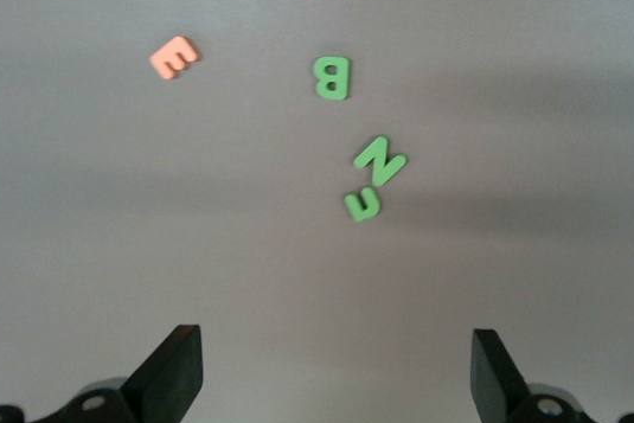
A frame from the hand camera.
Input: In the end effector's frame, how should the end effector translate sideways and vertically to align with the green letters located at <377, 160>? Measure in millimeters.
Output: right: 18 mm, then up: 58 mm
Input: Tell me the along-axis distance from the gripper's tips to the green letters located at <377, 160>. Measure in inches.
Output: 7.8 in
